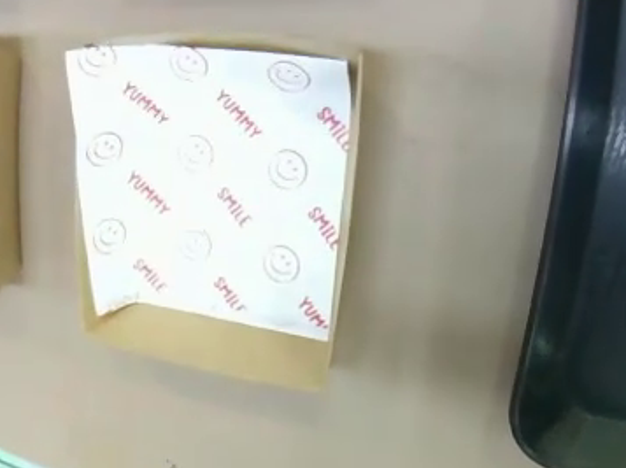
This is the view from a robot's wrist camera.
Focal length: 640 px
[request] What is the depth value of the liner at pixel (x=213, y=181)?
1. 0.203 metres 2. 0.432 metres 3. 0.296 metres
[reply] 3.
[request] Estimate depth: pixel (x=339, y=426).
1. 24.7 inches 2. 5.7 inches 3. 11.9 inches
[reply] 3.
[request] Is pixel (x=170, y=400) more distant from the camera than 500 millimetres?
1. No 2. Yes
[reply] 1.
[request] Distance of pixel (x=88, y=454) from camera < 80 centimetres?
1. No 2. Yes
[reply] 2.
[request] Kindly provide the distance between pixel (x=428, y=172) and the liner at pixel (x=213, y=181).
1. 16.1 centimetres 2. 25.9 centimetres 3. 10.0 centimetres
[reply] 3.
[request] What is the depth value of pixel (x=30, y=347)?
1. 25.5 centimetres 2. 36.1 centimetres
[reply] 2.
